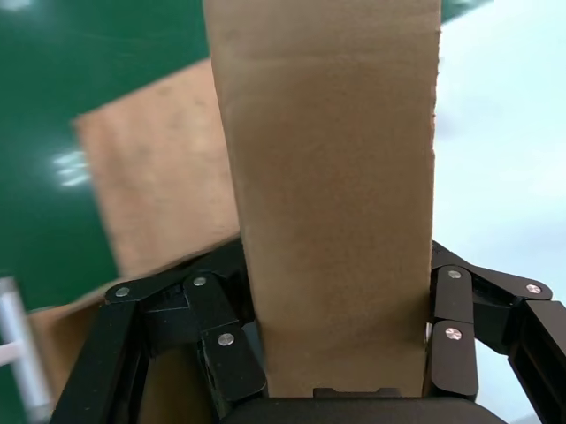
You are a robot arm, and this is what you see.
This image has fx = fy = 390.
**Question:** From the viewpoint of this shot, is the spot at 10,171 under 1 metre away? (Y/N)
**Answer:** Y

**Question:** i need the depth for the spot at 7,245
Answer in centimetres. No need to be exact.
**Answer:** The spot at 7,245 is at a depth of 67 centimetres.

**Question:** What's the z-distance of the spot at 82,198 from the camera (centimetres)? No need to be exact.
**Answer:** The z-distance from the camera to the spot at 82,198 is 65 centimetres.

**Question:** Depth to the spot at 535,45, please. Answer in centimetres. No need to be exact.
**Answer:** The camera is separated from the spot at 535,45 by 54 centimetres.

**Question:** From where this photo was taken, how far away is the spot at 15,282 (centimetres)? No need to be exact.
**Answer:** From where the picture was taken, the spot at 15,282 is about 67 centimetres away.

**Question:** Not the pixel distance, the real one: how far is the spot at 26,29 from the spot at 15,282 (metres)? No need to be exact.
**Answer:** Going straight from the spot at 26,29 to the spot at 15,282 covers 0.42 metres.

